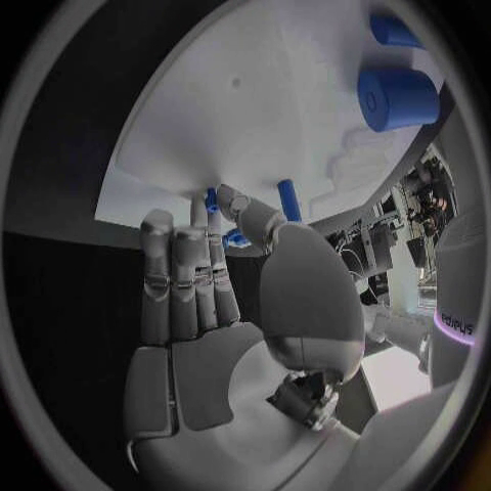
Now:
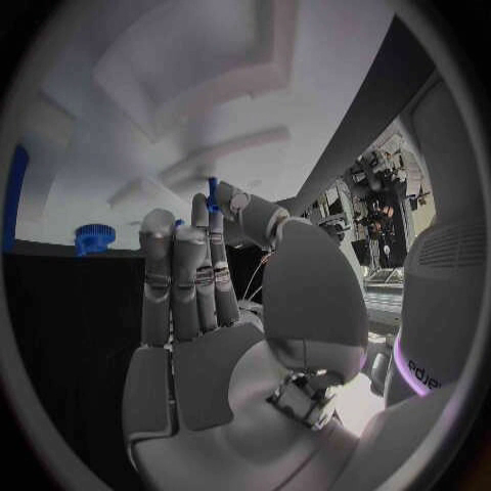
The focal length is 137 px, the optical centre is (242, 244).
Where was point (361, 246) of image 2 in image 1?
[416, 245]
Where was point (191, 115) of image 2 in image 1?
[340, 180]
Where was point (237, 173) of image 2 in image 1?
[342, 198]
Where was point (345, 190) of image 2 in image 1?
[397, 185]
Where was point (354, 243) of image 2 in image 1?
[409, 243]
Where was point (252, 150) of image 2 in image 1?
[352, 189]
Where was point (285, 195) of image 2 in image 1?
[356, 205]
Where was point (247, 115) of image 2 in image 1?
[356, 178]
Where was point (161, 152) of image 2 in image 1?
[320, 191]
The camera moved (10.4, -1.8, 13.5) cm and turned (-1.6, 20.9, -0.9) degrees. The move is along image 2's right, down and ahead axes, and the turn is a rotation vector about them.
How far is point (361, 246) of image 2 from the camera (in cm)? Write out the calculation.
Same point in image 1: (416, 245)
Lens distortion: too large to triangulate
Estimated depth ≈ 229.5 cm
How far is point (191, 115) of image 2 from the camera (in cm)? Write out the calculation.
Same point in image 1: (340, 180)
Lens distortion: too large to triangulate
Estimated depth ≈ 6.2 cm
